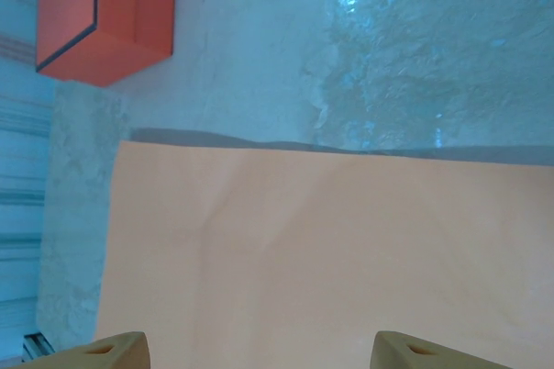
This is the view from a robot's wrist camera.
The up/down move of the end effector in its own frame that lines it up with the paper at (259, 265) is 7 centimetres down.
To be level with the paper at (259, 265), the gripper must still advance 14 centimetres.
